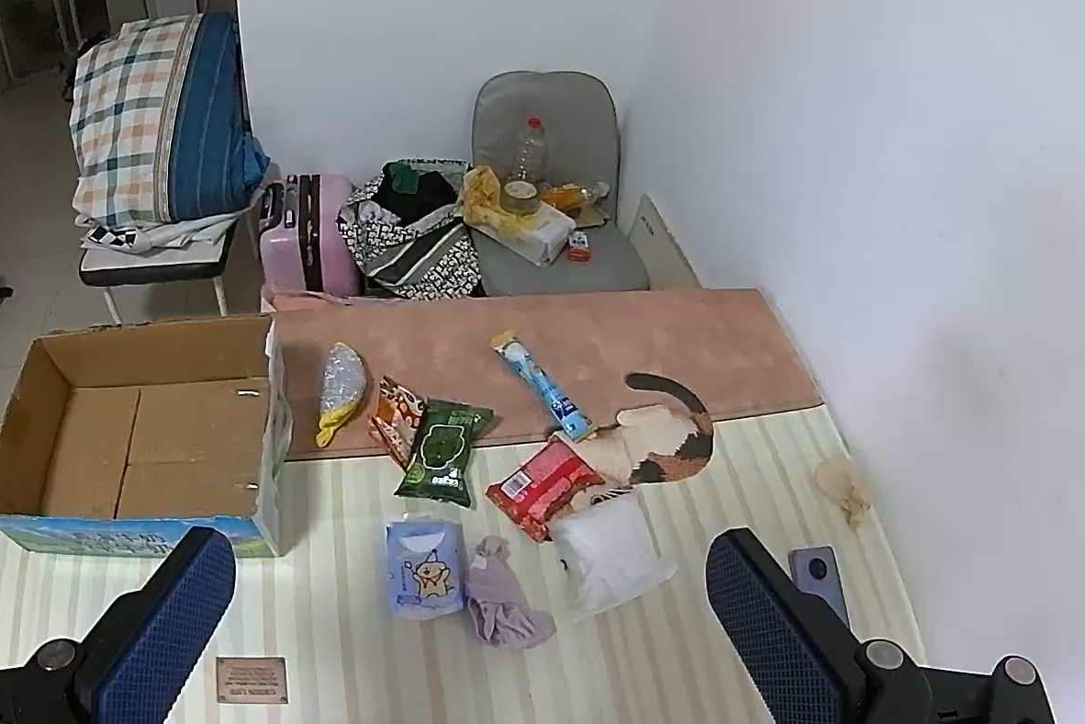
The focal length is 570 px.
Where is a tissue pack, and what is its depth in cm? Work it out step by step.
Pixel: (424, 569)
Opposite edges: (386, 572), (467, 564)
Span in the image = sqrt((467 - 386)^2 + (572 - 564)^2) = 81 px
True span: about 8.0 cm
Distance = focal length * true span / span in the image = 570 * 8.0 / 81 = 56.3 cm
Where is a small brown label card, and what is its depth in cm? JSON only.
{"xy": [252, 681], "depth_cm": 46.0}
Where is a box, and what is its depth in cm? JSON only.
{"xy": [144, 426], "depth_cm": 62.0}
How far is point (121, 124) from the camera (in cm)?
111.8
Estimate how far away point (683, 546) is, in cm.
59.0
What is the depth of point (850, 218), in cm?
65.1
